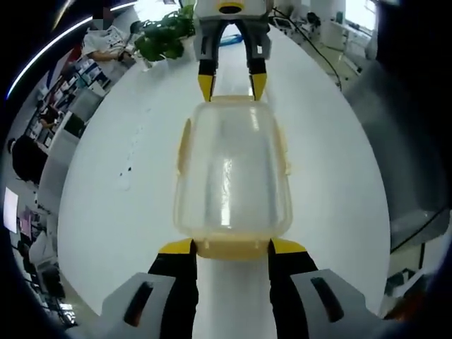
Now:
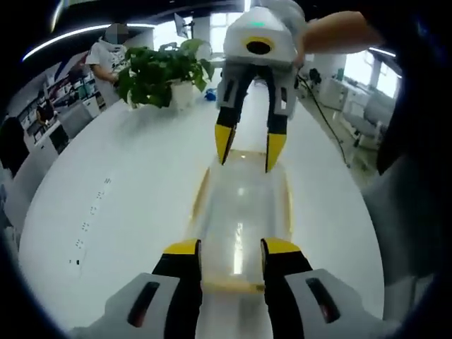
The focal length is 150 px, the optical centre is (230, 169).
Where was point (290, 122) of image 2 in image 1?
[281, 52]
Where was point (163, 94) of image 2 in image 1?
[177, 48]
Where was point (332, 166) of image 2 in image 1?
[314, 76]
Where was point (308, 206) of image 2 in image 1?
[294, 95]
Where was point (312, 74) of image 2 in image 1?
[310, 18]
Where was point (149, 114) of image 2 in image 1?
[165, 67]
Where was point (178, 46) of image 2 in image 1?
[178, 13]
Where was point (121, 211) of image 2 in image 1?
[164, 120]
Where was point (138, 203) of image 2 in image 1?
[177, 111]
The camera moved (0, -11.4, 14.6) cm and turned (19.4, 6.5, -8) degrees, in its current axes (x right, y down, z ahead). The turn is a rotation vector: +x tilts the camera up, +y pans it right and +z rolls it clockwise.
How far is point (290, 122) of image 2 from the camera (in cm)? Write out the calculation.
Same point in image 1: (281, 52)
Lens distortion: too large to triangulate
Estimated depth ≈ 45.7 cm
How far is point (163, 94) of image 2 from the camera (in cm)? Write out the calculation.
Same point in image 1: (177, 48)
Lens distortion: too large to triangulate
Estimated depth ≈ 41.6 cm
